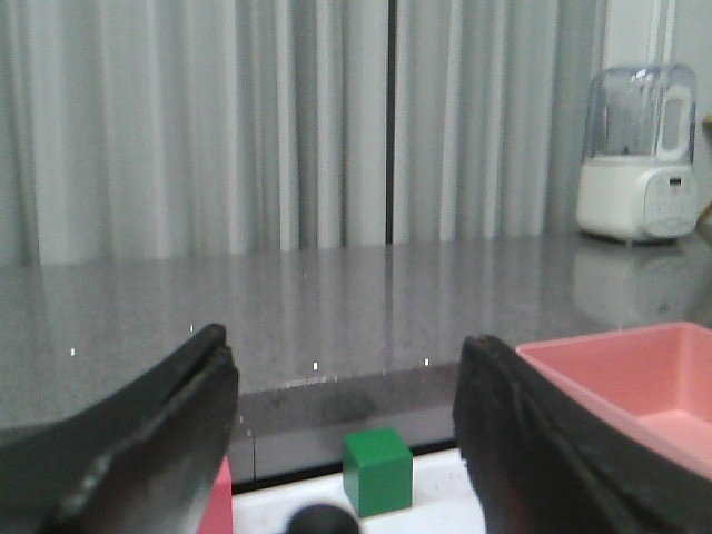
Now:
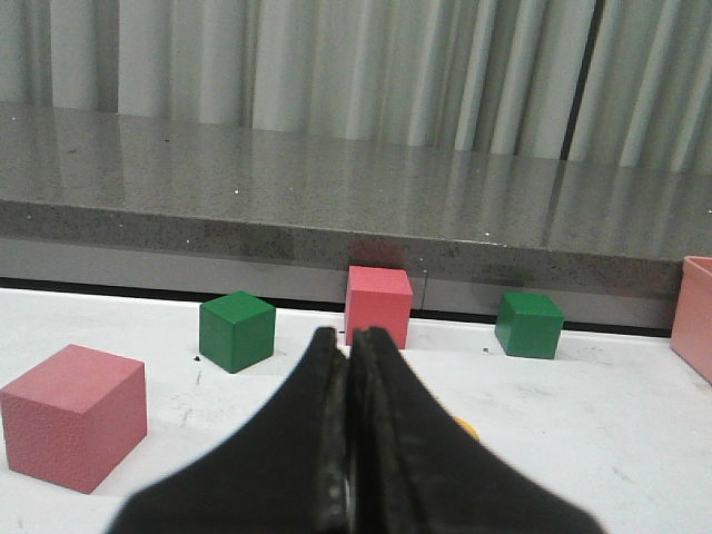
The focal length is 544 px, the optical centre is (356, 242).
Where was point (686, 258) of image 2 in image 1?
[518, 349]
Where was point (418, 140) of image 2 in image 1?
[242, 245]
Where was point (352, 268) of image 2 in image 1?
hidden
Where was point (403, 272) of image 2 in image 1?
hidden
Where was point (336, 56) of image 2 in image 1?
[132, 170]
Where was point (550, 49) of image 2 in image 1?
[355, 140]
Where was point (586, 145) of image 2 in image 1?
[407, 225]
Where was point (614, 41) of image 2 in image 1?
[411, 127]
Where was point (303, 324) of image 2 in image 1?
out of view
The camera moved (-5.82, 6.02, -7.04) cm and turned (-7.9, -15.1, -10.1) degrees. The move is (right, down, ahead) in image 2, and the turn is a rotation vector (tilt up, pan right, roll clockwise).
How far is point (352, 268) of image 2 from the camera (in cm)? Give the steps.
Same point in image 1: hidden, so can't triangulate
Depth by eye ~ 56.0 cm
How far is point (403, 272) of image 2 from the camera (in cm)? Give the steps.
Same point in image 1: hidden, so can't triangulate
Depth by eye ~ 56.7 cm
